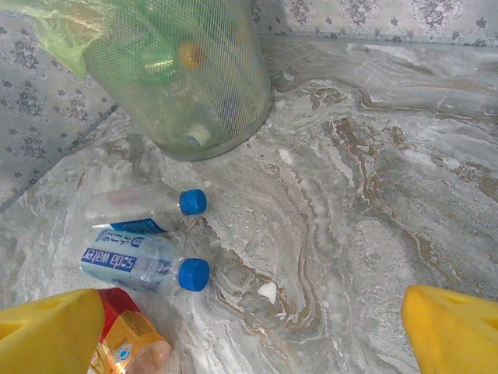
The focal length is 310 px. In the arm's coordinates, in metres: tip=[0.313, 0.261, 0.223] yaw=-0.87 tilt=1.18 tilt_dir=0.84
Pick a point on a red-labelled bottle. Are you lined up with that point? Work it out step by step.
Red-labelled bottle: at (128, 343)
Spot straight below the gripper: below the image
Gap right in the image ~ -0.164 m
Gap up in the image ~ 0.036 m
Image right, in the arm's axes = (cos(yaw), sin(yaw)) = (cos(-0.87), sin(-0.87)) = (0.645, -0.764)
Image up, in the arm's axes = (-sin(yaw), cos(yaw)) = (0.764, 0.645)
Move = gap right * image right + gap up * image up = -0.164 * (0.645, -0.764) + 0.036 * (0.764, 0.645) = (-0.078, 0.149) m
New position = tip + move = (0.313, 0.261) + (-0.078, 0.149) = (0.235, 0.410) m
Length of the move = sqrt((-0.078)**2 + 0.149**2) = 0.168 m
Lined up (within 0.02 m)? 0.168 >= 0.02, so no
